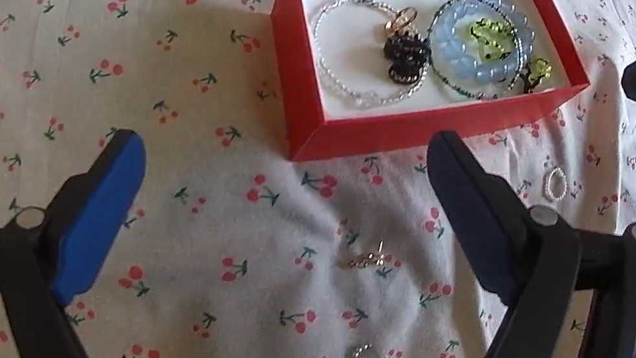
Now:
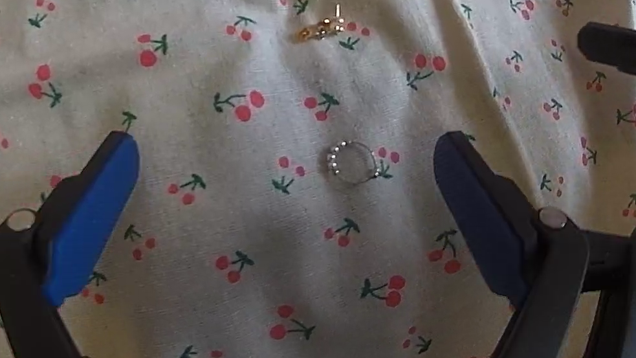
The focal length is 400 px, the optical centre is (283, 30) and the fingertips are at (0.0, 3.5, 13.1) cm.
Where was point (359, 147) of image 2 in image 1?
[376, 349]
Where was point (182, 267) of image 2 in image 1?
out of view
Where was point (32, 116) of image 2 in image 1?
[118, 299]
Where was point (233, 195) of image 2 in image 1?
out of view
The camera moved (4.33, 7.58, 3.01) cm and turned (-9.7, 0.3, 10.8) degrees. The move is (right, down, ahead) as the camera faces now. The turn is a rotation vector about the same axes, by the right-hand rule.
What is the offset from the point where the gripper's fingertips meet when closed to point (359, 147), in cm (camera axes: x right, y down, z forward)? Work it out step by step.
Same point in image 1: (376, 349)
Lens distortion: too large to triangulate
Depth ≈ 13.9 cm
Right of the camera ≈ 2.8 cm
Down from the camera ≈ 4.2 cm
From the fingertips = (right, down, depth) − fingertips = (2.8, 4.2, 13.9) − (0.0, 3.5, 13.1) = (2.8, 0.7, 0.8) cm
Is that point where the fingertips would close? maybe
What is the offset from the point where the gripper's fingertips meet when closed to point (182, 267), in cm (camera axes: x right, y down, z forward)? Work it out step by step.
Same point in image 1: out of view, so can't triangulate
Depth ≈ 11.1 cm
Right of the camera ≈ -3.3 cm
Down from the camera ≈ 7.7 cm
From the fingertips = (right, down, depth) − fingertips = (-3.3, 7.7, 11.1) − (0.0, 3.5, 13.1) = (-3.3, 4.2, -2.0) cm
Is that point where the fingertips would close? no
